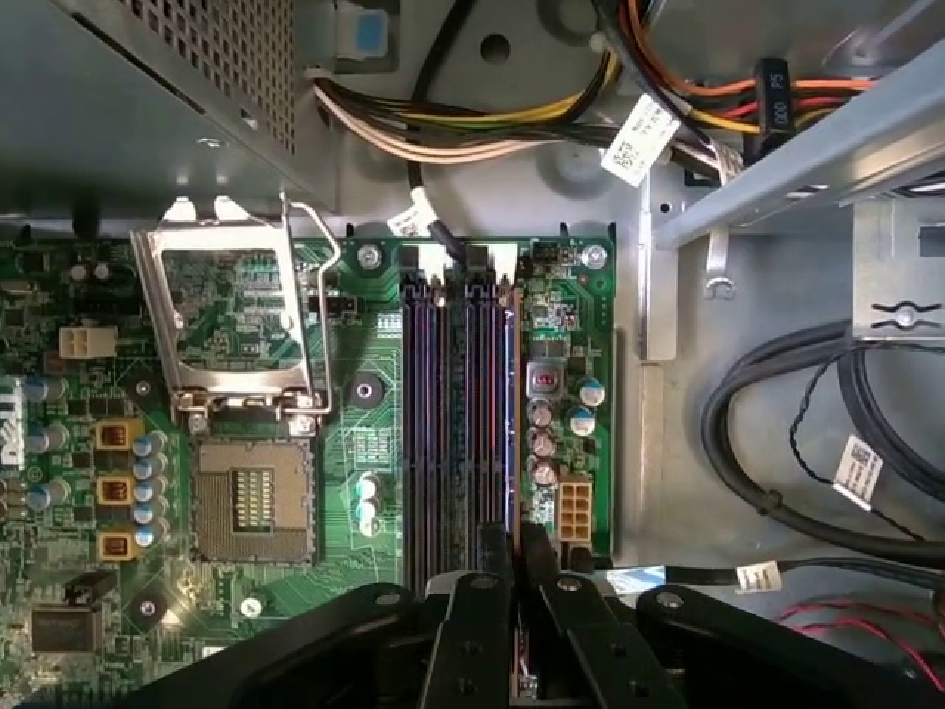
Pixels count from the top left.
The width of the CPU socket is 4 centimeters.
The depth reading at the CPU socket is 19 centimeters.
